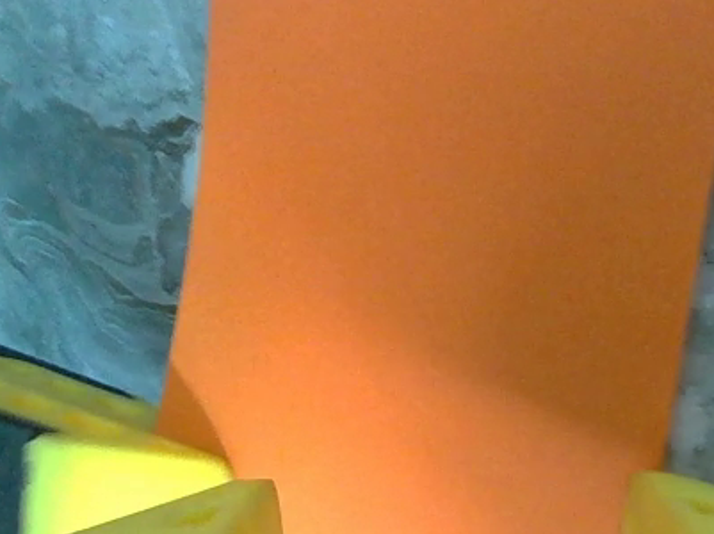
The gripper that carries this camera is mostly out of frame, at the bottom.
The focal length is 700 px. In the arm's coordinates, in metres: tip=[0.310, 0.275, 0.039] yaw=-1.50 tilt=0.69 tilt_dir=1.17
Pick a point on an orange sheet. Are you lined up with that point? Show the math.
Orange sheet: pixel (476, 18)
Spot straight below the gripper: (522, 459)
Offset right in the picture ≈ -0.007 m
Offset up in the picture ≈ 0.067 m
Picture right, in the arm's axes = (cos(yaw), sin(yaw)) = (cos(-1.50), sin(-1.50)) = (0.071, -0.997)
Picture up, in the arm's axes = (-sin(yaw), cos(yaw)) = (0.997, 0.071)
Move = offset right × picture right + offset up × picture up = -0.007 × (0.071, -0.997) + 0.067 × (0.997, 0.071) = (0.066, 0.012) m
Target = tip + move = (0.310, 0.275) + (0.066, 0.012) = (0.376, 0.287) m
Distance to move = √(0.066² + 0.012²) = 0.067 m
Lined up (within 0.02 m)? 0.067 ≥ 0.02, so no
